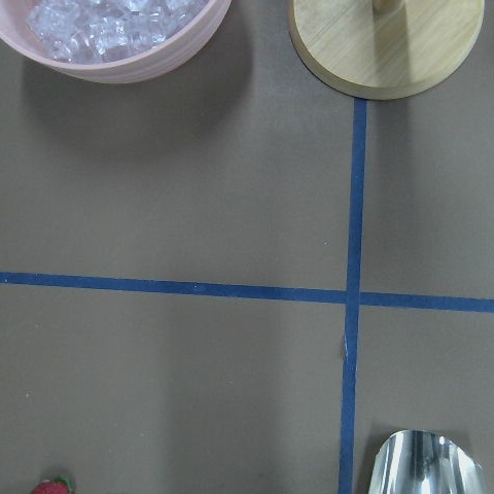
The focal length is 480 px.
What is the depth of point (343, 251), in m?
0.370
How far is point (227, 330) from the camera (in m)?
0.376
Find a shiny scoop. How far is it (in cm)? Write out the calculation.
Location: (428, 469)
Endpoints: (375, 462), (475, 462)
Apparent size = 475 - 375 = 100 px
Physical size ≈ 7.0 cm
Distance from the camera = focal length * physical size / apparent size = 480 * 7.0 / 100 = 33.6 cm
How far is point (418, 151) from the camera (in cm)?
37.0
